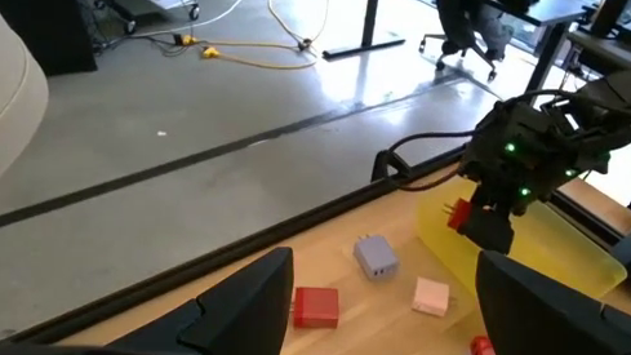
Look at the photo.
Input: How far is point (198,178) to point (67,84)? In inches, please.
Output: 45.4 in
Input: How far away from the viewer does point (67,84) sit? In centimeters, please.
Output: 249.5 cm
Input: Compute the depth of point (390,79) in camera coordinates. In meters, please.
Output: 2.863 m
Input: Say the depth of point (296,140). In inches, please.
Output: 88.5 in
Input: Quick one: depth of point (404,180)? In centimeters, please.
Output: 73.4 cm
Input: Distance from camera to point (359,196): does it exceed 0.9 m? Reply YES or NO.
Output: NO
